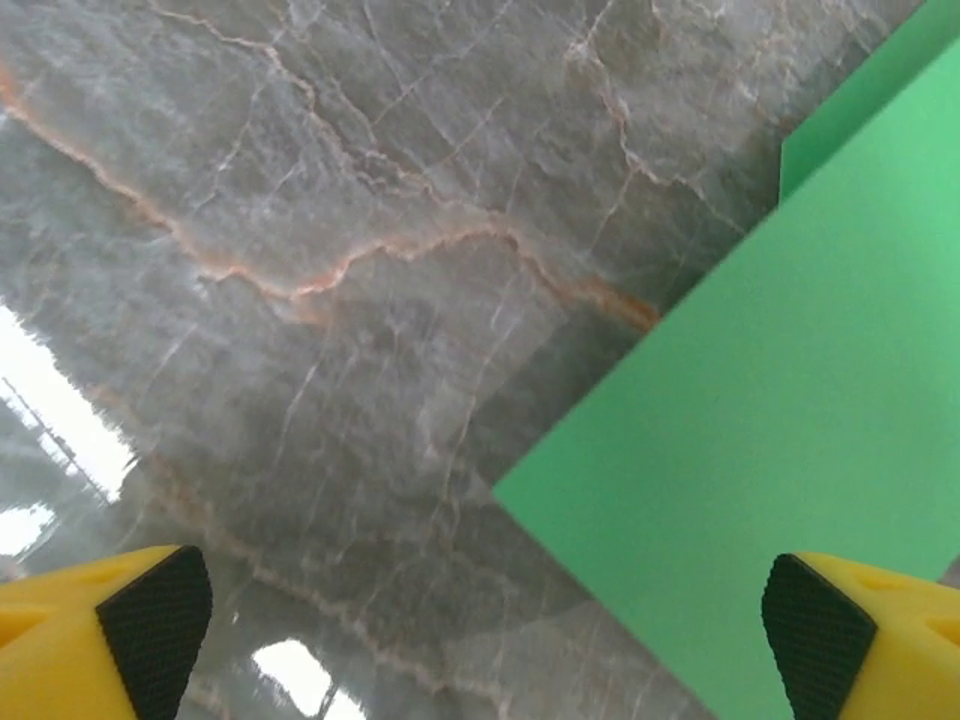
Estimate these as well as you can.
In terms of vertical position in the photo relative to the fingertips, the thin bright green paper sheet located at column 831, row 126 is further up.
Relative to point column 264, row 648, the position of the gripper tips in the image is higher.
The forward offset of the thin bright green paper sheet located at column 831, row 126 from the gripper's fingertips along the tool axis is 6.5cm.
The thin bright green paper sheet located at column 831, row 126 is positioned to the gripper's right.
